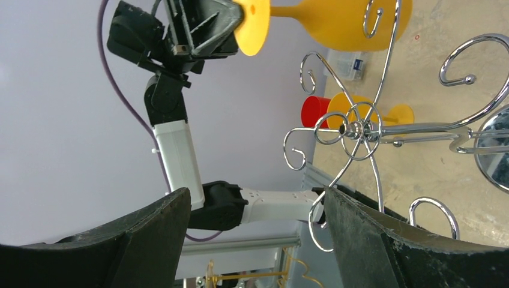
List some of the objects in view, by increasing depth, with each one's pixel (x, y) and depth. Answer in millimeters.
1. red plastic cup: [314, 107], 619 mm
2. clear plastic box: [349, 66], 696 mm

